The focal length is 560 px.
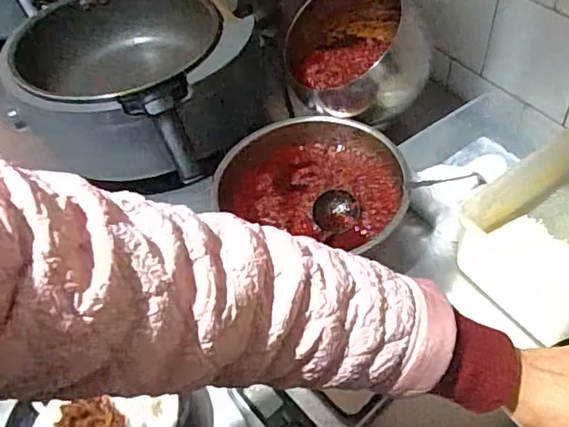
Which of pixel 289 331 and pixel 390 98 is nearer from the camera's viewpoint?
pixel 289 331

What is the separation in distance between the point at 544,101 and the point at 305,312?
0.678 metres

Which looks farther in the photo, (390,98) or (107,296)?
(390,98)

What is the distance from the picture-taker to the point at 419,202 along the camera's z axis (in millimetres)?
718

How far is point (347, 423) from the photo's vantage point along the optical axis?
1.867 feet

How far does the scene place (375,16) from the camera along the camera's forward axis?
0.854m

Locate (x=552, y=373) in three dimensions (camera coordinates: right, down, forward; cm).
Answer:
(22.5, 13.5, 44.9)

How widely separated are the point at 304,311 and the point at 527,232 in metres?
0.453

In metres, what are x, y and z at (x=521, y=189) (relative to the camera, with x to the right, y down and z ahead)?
(0.303, -0.031, 0.680)

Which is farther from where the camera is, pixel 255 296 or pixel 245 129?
pixel 245 129

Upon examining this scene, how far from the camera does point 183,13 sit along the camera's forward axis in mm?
862

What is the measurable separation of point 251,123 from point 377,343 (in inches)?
17.74

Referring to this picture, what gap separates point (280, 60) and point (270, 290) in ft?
1.691

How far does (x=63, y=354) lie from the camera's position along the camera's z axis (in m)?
0.268

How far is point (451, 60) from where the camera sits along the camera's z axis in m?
0.851

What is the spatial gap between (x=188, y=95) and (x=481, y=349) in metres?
0.472

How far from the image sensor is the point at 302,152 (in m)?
0.777

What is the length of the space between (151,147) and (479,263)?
17.10 inches

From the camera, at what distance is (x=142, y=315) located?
287 mm

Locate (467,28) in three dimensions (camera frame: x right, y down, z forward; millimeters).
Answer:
(275, -279, 801)

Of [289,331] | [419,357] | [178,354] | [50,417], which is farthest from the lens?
[50,417]

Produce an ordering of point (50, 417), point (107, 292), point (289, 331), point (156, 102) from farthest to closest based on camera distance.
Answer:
point (156, 102)
point (50, 417)
point (289, 331)
point (107, 292)

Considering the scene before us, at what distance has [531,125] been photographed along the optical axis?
2.666 ft
